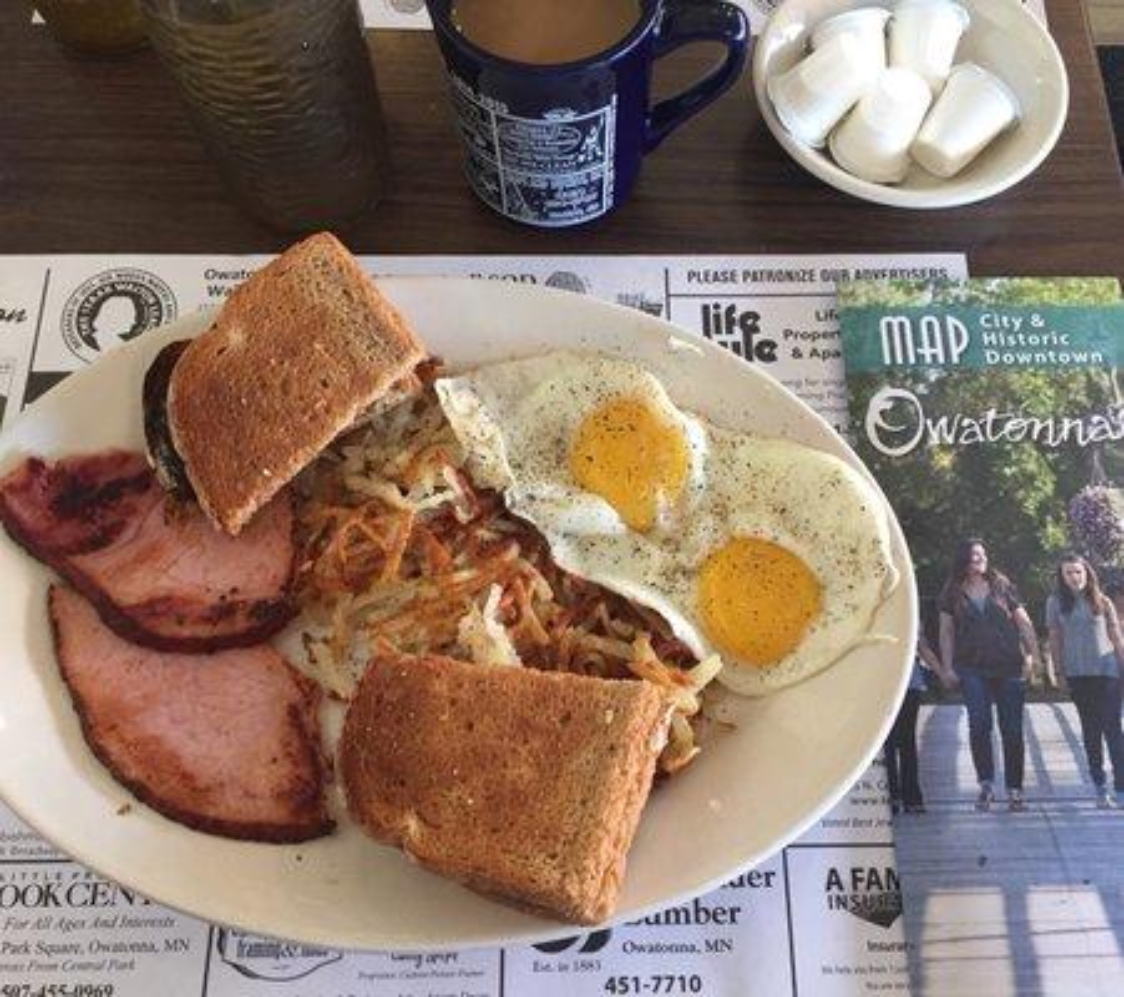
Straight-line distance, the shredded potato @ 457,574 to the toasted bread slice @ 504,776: 8.0cm.
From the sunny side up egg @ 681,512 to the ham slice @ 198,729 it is 16.0cm.
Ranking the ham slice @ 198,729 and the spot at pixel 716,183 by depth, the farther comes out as the spot at pixel 716,183.
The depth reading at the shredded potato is 56.0cm.
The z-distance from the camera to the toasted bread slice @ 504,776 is 50.3cm.
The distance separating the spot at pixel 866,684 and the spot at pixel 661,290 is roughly 16.9cm.
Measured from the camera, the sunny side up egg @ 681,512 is 56.2cm away.
